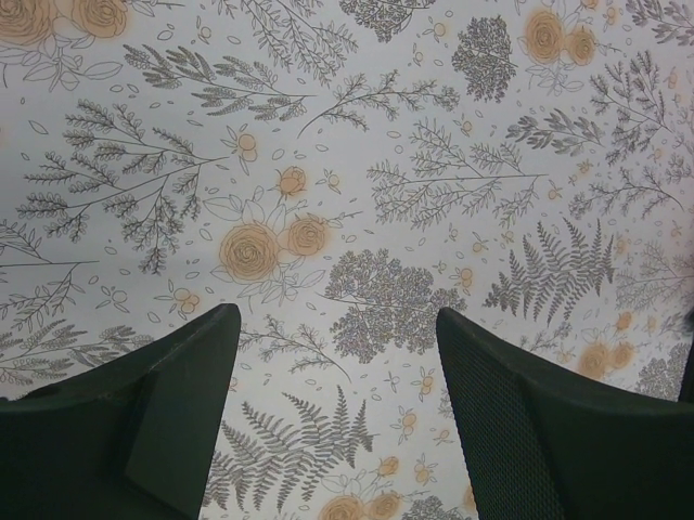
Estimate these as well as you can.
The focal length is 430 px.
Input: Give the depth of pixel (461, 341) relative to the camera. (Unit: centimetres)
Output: 12.1 centimetres
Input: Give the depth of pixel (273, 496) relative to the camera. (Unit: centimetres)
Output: 32.7 centimetres
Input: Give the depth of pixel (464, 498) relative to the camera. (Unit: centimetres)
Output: 40.1 centimetres
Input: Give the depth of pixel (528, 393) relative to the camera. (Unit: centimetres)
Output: 7.8 centimetres
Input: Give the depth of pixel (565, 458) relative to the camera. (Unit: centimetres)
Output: 6.5 centimetres
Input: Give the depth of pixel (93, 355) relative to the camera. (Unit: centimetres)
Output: 26.4 centimetres
